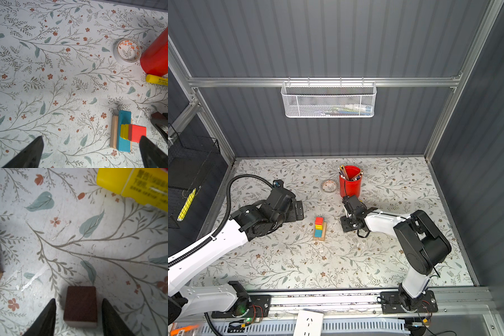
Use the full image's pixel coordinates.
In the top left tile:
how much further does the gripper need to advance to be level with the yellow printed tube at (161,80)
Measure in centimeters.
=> It's 22.7 cm.
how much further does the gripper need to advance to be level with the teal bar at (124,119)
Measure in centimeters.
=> It's 12.6 cm.
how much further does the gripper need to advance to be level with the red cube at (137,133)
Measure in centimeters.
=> It's 7.1 cm.
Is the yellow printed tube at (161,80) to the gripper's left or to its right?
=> Going by the photo, right.
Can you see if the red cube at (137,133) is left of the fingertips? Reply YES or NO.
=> NO.
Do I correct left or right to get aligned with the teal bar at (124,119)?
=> Hmm, right.
